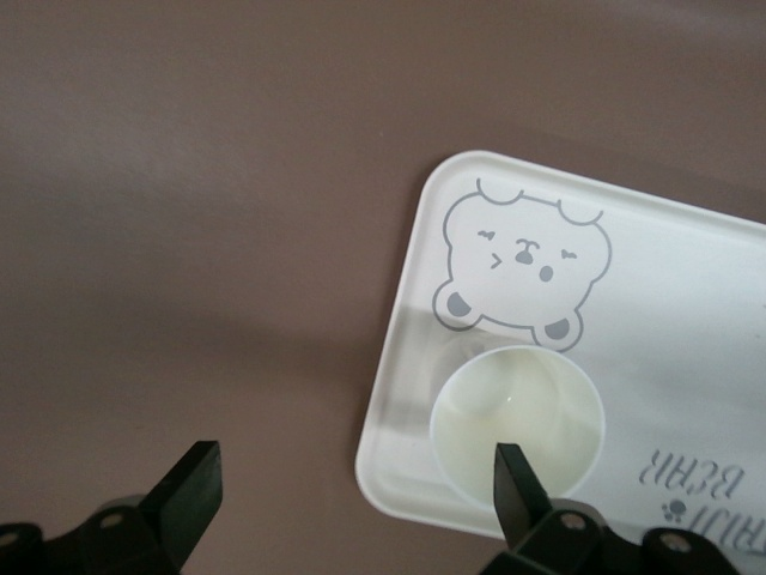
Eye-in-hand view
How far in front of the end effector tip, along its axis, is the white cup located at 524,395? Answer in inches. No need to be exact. 5 in
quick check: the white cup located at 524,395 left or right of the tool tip right
